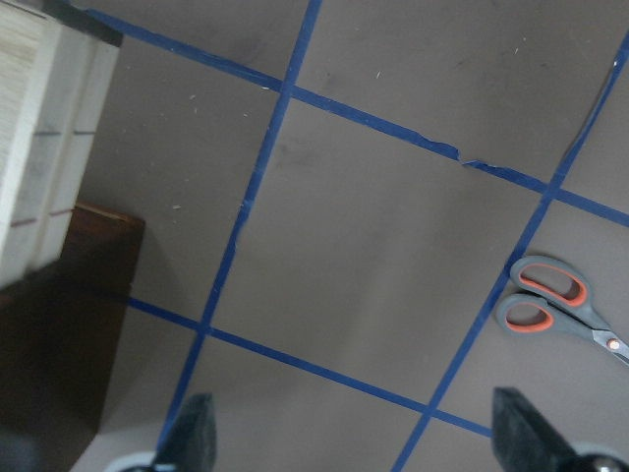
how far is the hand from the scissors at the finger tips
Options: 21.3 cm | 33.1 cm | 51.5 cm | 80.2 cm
33.1 cm

